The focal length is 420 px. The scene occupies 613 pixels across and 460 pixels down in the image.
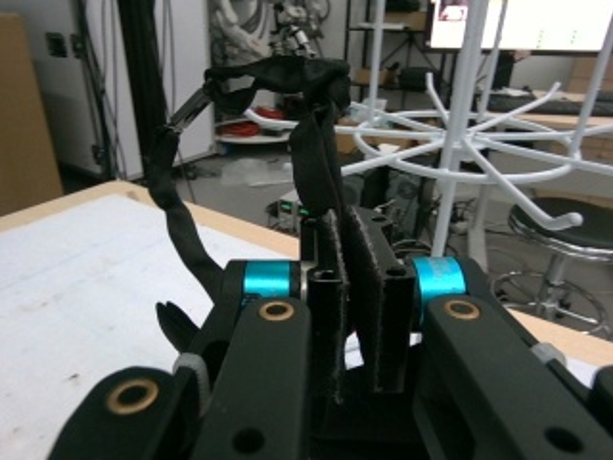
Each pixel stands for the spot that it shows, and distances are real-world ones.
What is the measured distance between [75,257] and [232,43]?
101.14 inches

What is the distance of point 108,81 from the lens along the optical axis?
182.6cm

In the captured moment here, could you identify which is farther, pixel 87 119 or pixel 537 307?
pixel 87 119

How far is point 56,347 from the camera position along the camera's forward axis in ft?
1.138

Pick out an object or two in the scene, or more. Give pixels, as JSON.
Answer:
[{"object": "strap", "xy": [276, 75]}]

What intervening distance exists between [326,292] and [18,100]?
1.972 metres

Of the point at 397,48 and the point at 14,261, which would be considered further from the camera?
the point at 397,48

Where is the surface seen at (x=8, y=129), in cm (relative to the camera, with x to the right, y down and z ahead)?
(-117.0, -39.5, 159.9)

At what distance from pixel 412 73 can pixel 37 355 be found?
2.927 metres

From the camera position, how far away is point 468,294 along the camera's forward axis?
0.081 meters

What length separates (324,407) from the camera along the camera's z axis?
8.5 centimetres

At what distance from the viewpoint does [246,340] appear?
63 mm

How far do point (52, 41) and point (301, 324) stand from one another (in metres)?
2.414

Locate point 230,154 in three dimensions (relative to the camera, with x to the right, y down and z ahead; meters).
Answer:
(-0.539, -0.539, 2.955)

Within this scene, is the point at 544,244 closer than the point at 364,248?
No

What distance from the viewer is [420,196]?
1756mm

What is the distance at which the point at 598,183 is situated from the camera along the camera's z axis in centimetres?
159.8

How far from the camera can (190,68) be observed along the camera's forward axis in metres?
2.399
